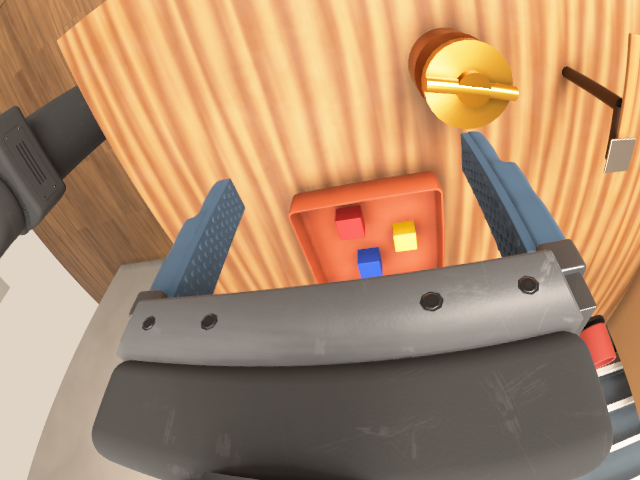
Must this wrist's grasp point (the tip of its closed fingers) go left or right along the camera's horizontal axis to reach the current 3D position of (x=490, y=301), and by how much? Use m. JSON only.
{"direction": "right", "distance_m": 0.022}

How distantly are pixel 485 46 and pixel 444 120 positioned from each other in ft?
0.294

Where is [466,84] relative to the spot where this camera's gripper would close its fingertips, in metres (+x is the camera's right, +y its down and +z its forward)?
(0.126, -0.113, 0.112)

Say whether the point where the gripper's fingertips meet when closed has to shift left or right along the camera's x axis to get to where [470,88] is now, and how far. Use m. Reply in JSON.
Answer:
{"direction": "right", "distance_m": 0.130}

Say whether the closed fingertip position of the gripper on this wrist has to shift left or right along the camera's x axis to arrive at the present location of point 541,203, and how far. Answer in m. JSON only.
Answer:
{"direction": "right", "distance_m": 0.059}

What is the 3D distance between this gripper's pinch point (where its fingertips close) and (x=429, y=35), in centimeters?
27.2

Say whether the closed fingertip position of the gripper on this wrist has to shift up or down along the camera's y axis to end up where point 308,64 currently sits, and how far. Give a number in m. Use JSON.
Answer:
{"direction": "up", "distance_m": 0.183}

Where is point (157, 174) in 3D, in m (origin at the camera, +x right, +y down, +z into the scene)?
(-0.270, -0.109, 0.491)

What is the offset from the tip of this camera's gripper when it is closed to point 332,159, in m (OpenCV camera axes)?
(0.006, -0.081, 0.303)

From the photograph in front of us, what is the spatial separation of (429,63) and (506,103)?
94 millimetres

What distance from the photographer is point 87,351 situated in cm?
137.3

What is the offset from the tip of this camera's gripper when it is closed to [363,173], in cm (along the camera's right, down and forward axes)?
(5.2, -6.4, 31.5)

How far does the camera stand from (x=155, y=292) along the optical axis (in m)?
0.102

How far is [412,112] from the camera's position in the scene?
39.4 centimetres

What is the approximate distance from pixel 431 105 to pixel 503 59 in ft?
0.297

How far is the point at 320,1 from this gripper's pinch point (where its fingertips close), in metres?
0.287

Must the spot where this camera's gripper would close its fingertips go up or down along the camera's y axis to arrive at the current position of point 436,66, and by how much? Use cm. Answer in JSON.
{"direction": "up", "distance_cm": 13.2}

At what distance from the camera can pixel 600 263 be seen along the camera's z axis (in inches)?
21.35

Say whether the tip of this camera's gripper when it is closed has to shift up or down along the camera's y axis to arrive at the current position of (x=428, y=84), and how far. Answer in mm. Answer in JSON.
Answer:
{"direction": "up", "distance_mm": 111}

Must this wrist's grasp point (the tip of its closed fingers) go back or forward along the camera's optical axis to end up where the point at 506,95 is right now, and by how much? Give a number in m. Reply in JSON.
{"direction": "forward", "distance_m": 0.111}
